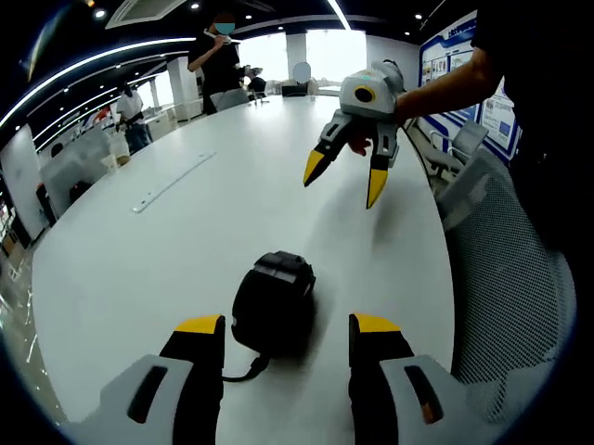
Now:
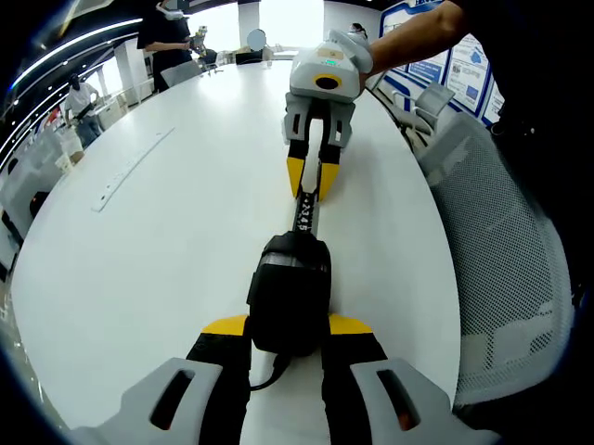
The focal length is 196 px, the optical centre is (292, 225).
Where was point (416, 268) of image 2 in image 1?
[413, 300]
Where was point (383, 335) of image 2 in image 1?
hidden
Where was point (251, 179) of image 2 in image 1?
[277, 205]
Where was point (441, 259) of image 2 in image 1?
[443, 295]
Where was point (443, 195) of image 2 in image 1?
[459, 234]
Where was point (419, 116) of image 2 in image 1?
[456, 157]
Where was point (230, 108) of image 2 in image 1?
[270, 139]
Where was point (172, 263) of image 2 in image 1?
[195, 263]
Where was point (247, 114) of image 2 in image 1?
[284, 147]
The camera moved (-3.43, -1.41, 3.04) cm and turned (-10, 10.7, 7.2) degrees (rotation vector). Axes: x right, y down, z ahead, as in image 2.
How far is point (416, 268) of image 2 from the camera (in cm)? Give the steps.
Same point in image 1: (413, 300)
Lens distortion: too large to triangulate
Depth by eye: about 20.3 cm
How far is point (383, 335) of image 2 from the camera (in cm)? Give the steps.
Same point in image 1: hidden, so can't triangulate
Depth by eye: about 16.1 cm
